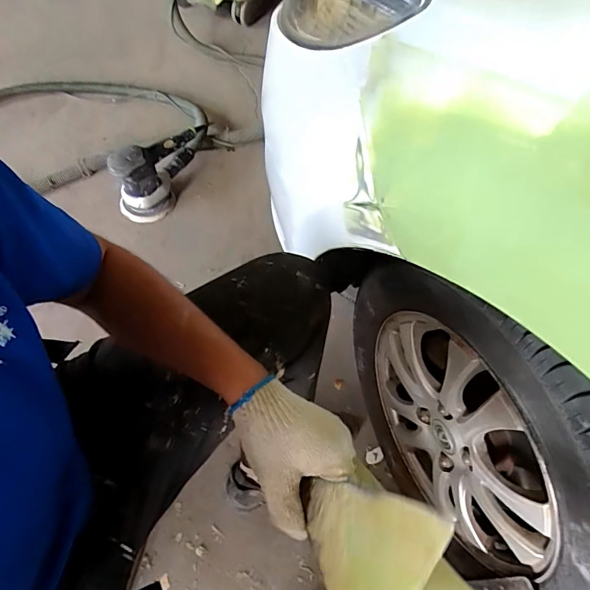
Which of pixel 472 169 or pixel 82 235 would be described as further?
pixel 82 235

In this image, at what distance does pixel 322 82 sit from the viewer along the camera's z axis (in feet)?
1.62

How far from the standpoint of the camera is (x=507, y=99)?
0.30m

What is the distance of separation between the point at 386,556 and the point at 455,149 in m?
0.30

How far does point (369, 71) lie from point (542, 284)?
0.804ft

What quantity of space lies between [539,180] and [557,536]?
0.38 metres

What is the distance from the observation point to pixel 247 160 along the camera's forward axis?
4.059 ft

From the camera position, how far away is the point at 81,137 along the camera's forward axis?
4.190ft

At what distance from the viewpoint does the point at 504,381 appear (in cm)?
45.2

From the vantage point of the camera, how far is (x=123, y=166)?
100.7 cm

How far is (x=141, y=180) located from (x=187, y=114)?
338 mm

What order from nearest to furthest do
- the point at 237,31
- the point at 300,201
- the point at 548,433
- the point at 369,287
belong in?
the point at 548,433 → the point at 300,201 → the point at 369,287 → the point at 237,31

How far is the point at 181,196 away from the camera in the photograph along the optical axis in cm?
118.1

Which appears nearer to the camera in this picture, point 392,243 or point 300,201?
point 392,243

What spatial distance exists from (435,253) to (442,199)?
0.05 metres

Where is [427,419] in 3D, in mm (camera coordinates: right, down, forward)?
(205, 192, 663)

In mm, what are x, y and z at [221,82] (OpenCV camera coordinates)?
(-258, -749, 1515)

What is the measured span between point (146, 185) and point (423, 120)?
0.87m

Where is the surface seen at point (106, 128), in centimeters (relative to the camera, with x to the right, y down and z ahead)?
(-56.6, -49.9, 129.2)

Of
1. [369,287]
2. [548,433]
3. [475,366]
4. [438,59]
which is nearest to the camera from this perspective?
[438,59]

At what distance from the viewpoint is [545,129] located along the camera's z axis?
291 millimetres

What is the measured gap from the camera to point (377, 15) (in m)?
0.39

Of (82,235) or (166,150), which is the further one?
(166,150)
